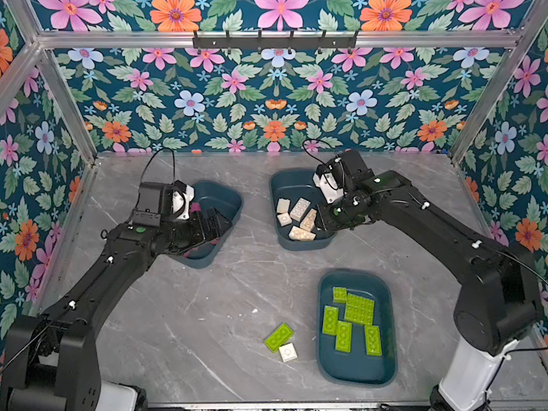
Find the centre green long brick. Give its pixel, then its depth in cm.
(331, 319), 88.4 cm
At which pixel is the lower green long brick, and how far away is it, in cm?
(283, 332), 87.0 cm
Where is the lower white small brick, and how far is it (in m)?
(287, 352), 0.837 m
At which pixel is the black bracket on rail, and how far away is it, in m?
(260, 43), 0.933 m
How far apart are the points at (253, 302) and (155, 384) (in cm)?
27.2
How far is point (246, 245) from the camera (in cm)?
101.5
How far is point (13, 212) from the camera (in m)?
0.900
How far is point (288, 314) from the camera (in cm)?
90.2
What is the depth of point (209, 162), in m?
1.209
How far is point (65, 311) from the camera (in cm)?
46.3
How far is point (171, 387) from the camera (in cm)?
80.4
